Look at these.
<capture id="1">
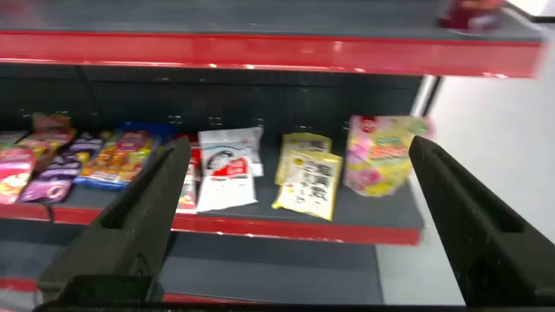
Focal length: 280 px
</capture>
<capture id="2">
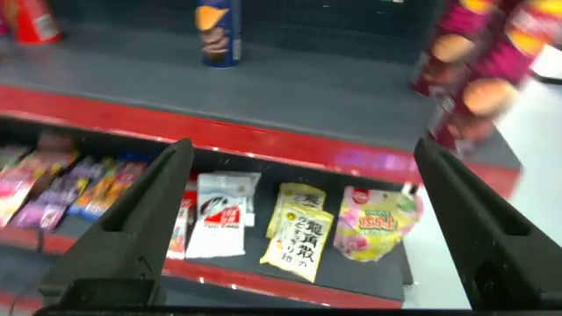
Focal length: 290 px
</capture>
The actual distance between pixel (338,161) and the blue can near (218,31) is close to 11.3 in.
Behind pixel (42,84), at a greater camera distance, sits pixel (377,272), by 11.3 in.
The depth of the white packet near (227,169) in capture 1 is 28.0 in.
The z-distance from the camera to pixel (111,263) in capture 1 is 2.7 in.
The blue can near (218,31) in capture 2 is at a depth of 18.3 in.
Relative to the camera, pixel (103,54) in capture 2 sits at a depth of 20.9 in.
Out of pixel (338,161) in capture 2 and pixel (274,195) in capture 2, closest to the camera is pixel (338,161) in capture 2.
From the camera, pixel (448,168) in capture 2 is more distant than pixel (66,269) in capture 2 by 1.5 in.
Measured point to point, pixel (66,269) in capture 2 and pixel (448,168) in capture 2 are 4.7 in apart.
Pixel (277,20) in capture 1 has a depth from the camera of 15.1 in.
